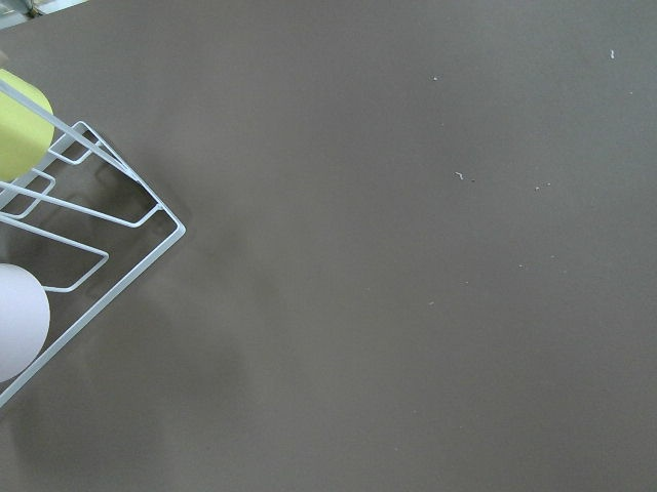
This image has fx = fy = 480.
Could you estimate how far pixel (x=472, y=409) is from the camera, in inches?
14.0 inches.

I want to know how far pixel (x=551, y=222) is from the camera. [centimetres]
37.2 centimetres.

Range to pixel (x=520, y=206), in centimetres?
37.7 centimetres.

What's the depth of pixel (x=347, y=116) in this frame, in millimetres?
402 millimetres.

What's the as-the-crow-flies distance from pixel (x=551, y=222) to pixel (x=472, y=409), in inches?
6.1 inches.

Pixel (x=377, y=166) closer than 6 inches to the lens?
No.

